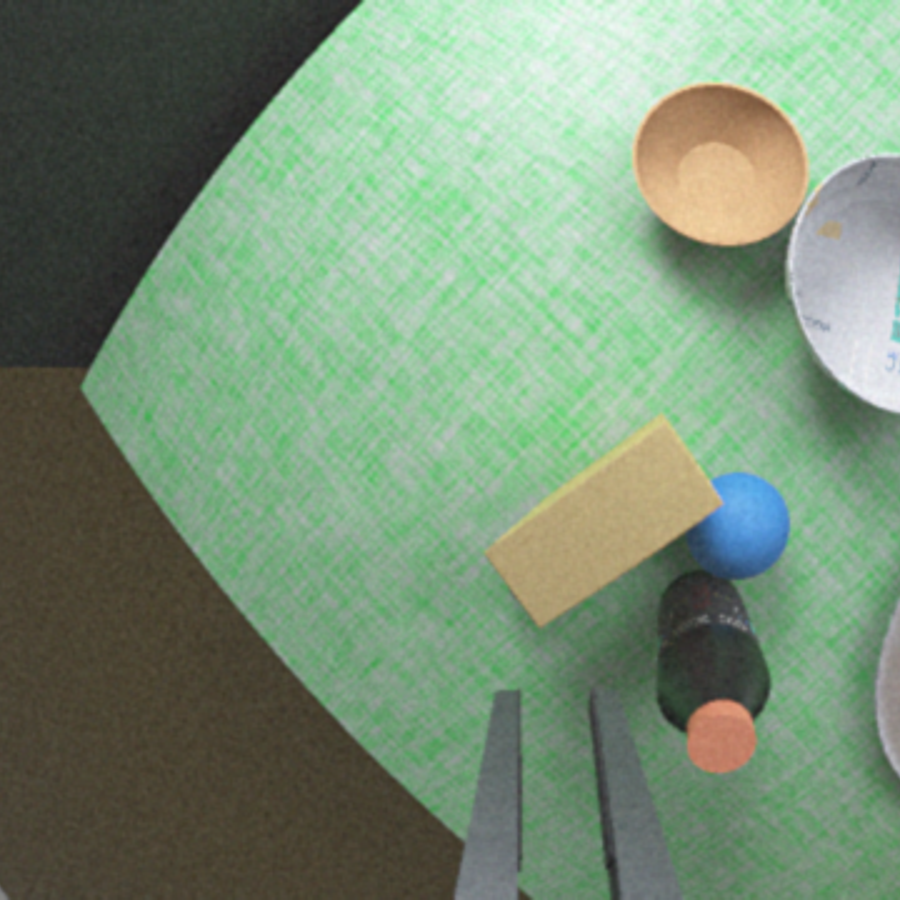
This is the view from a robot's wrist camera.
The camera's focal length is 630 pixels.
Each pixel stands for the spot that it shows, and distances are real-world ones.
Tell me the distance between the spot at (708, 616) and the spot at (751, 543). 5 cm
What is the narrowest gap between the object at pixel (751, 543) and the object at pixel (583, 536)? 1 cm
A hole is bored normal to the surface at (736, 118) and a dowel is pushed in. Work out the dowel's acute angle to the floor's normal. 49 deg
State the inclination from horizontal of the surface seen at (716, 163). 0 deg
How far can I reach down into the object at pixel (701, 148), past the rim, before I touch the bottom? 4 cm
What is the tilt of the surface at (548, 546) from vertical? 90 deg
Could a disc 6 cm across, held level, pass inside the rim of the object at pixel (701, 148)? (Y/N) Y
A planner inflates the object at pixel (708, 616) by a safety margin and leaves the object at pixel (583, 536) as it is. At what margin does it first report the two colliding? 6 cm
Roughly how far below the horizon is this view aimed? 71 deg
